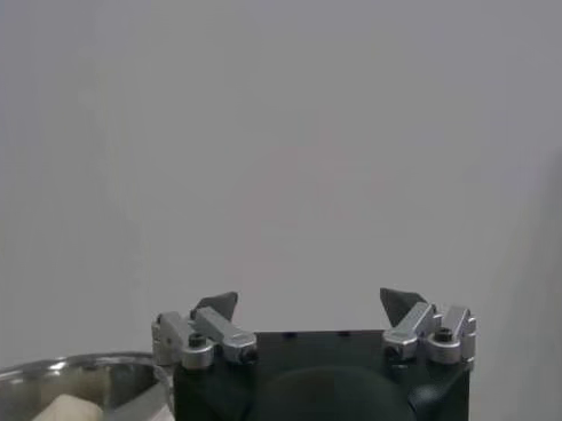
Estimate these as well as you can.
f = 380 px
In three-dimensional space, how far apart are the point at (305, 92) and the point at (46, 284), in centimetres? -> around 51 centimeters
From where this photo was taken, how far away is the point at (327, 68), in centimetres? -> around 60 centimeters
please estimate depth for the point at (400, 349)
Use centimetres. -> around 15 centimeters
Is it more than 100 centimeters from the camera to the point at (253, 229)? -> nope
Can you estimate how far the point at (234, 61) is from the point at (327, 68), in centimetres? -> around 15 centimeters
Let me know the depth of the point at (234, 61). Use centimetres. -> around 62 centimeters
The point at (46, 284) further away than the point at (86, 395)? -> yep
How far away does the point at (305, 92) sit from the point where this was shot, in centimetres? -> around 60 centimeters
